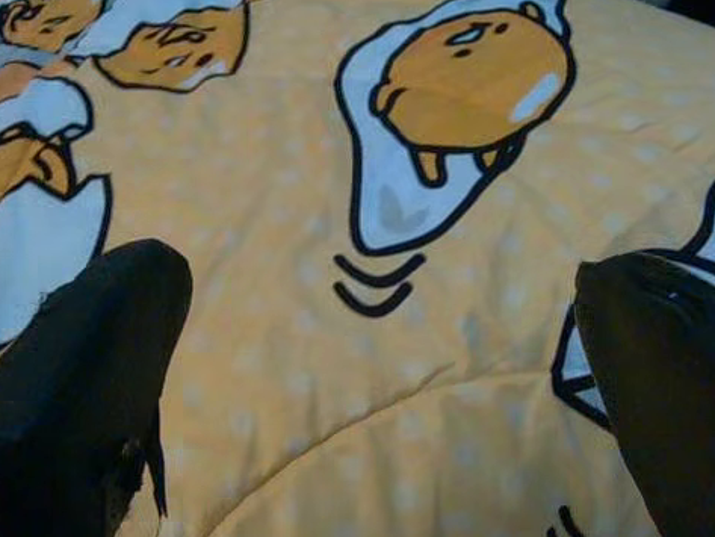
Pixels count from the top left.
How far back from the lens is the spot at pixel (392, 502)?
It's roughly 26.8 cm from the lens.
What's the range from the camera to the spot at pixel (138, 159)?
38.7 cm.
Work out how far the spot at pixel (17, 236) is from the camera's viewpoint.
It's about 35.3 cm away.
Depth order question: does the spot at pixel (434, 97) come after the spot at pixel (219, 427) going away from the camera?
yep
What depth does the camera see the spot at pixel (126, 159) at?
That's 38.9 cm.
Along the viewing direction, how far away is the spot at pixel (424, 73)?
I'd estimate 40.0 cm.
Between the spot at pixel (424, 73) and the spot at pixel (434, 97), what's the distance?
About 2.8 cm, straight-line.
